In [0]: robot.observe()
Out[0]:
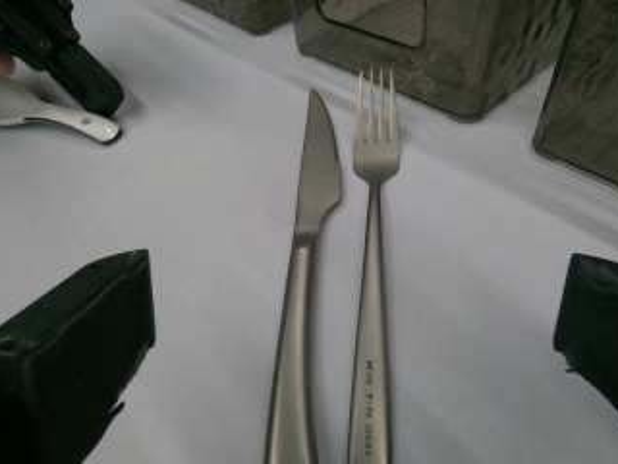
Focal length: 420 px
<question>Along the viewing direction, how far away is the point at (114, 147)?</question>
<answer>0.257 metres.</answer>
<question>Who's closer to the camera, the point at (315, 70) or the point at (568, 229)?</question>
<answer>The point at (568, 229).</answer>
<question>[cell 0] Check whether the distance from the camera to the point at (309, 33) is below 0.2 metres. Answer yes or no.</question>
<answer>No.</answer>
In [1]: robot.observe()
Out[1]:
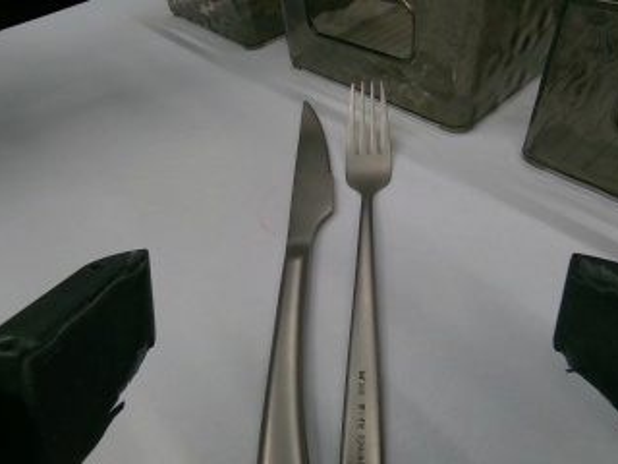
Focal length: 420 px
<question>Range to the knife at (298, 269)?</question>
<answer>0.177 metres.</answer>
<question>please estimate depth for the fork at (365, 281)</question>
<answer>0.169 metres.</answer>
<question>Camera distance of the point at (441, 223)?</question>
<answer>0.186 metres.</answer>
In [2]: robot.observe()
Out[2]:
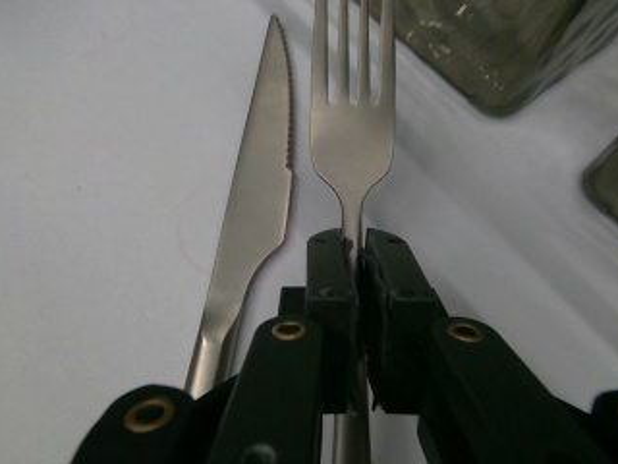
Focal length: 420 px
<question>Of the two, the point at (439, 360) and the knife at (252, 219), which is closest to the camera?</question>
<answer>The point at (439, 360).</answer>
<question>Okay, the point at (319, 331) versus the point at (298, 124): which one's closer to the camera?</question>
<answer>The point at (319, 331).</answer>
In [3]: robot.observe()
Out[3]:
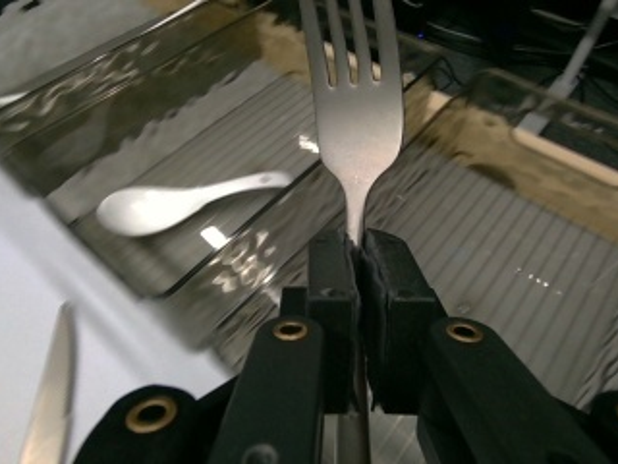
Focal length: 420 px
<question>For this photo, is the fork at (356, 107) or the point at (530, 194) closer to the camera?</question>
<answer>The fork at (356, 107).</answer>
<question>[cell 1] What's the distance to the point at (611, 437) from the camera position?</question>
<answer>0.122 metres.</answer>
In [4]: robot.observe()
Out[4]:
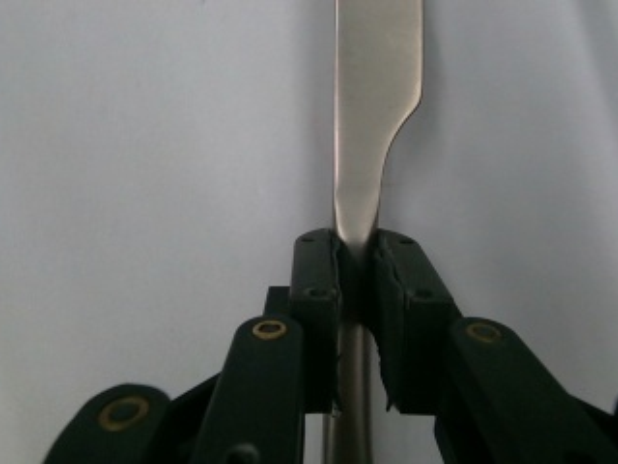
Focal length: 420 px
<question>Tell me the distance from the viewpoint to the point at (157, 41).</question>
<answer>0.130 metres.</answer>
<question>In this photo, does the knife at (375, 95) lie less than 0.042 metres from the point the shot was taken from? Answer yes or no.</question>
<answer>No.</answer>
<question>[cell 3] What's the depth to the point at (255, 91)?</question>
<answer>0.394 metres.</answer>
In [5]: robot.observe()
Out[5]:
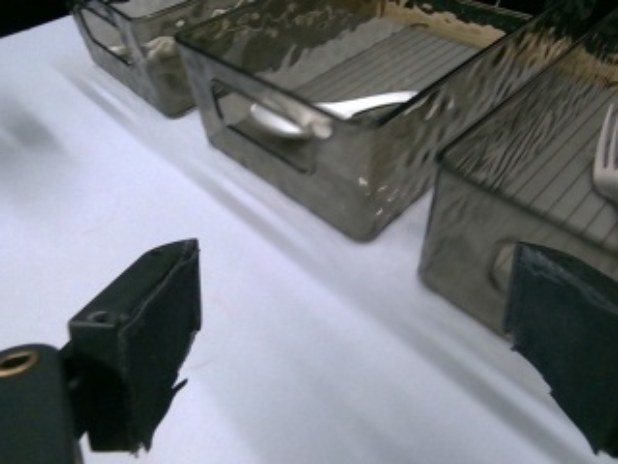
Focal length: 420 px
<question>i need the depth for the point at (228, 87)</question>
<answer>0.228 metres.</answer>
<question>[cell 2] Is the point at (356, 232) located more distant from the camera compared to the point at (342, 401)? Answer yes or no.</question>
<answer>Yes.</answer>
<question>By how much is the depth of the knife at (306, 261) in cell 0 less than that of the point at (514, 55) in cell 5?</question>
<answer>0.063 metres.</answer>
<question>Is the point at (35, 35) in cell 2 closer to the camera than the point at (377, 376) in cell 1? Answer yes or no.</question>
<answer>No.</answer>
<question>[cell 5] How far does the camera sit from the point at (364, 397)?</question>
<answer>0.176 metres.</answer>
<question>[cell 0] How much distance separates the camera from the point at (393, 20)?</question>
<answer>0.226 metres.</answer>
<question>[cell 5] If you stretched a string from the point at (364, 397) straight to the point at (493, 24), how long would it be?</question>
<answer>0.330 metres.</answer>
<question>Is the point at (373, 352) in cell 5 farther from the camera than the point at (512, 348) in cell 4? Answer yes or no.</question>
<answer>Yes.</answer>
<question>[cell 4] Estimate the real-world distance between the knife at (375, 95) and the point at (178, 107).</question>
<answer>0.064 metres.</answer>
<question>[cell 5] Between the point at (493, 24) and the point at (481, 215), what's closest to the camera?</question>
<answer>The point at (481, 215).</answer>
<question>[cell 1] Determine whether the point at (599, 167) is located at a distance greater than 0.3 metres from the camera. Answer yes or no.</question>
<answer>No.</answer>
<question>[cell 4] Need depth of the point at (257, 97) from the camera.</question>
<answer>0.132 metres.</answer>
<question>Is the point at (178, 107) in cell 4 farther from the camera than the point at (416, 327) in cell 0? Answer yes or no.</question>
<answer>No.</answer>
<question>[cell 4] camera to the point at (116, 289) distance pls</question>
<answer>0.132 metres.</answer>
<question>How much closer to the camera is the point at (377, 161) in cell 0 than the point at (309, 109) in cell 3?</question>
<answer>0.168 metres.</answer>
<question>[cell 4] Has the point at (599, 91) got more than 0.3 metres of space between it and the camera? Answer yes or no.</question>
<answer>No.</answer>
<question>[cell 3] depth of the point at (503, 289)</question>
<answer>0.272 metres.</answer>
